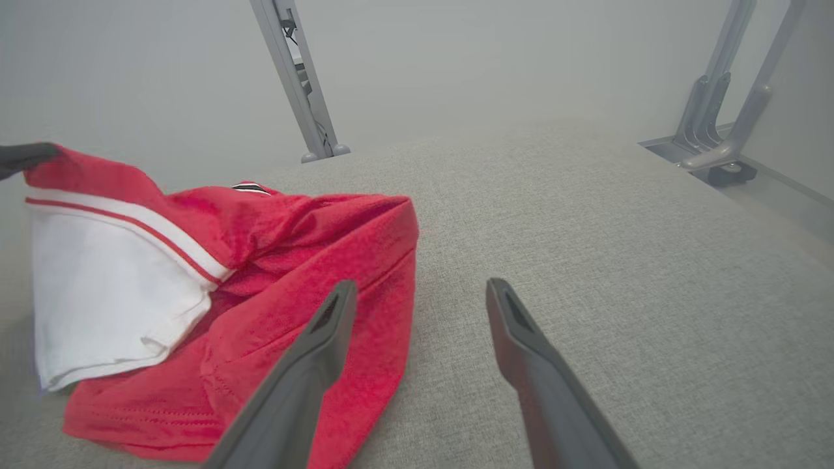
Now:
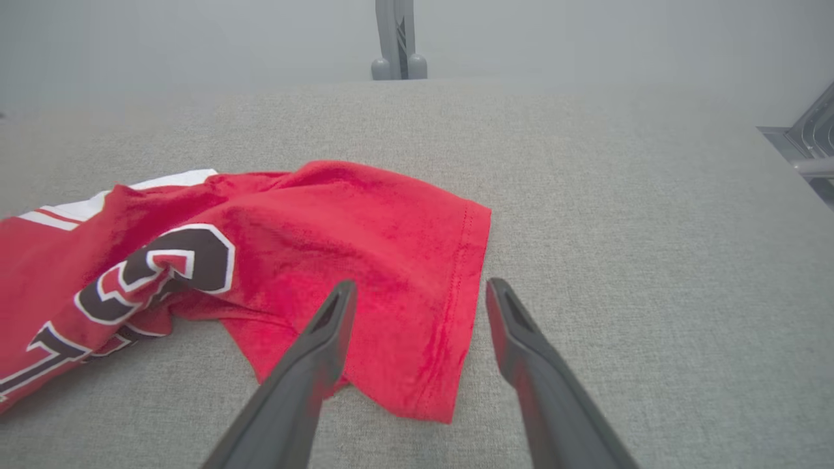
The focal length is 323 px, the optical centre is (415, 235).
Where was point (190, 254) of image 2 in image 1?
moved
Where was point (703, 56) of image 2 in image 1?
[577, 99]
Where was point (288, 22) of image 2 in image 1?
[218, 138]
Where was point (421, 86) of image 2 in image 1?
[330, 161]
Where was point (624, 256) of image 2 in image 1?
[507, 246]
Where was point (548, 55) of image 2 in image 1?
[452, 123]
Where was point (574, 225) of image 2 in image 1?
[461, 232]
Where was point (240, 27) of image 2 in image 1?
[174, 149]
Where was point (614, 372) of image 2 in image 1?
hidden
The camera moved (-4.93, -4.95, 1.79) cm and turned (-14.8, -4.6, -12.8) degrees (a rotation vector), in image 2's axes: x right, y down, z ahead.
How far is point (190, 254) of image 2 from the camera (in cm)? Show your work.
In image 1: it moved, so can't triangulate
Depth ≈ 14.9 cm
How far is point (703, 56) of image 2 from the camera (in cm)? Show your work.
In image 1: (577, 99)
Lens distortion: too large to triangulate
Depth ≈ 63.3 cm
